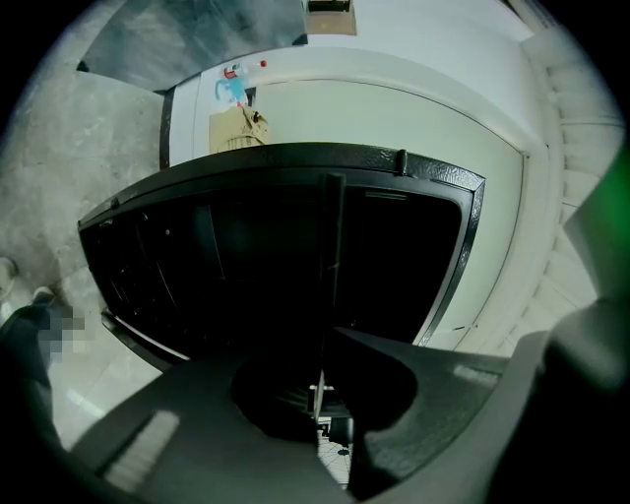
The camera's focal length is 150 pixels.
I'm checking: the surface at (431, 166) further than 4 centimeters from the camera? Yes.
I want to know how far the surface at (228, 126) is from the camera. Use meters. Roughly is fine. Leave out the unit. 0.45
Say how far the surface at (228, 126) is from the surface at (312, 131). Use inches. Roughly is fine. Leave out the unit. 14
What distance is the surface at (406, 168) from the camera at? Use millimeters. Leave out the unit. 99
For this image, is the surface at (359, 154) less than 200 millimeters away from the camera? Yes.
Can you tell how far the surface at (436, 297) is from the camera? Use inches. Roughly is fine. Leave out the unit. 6
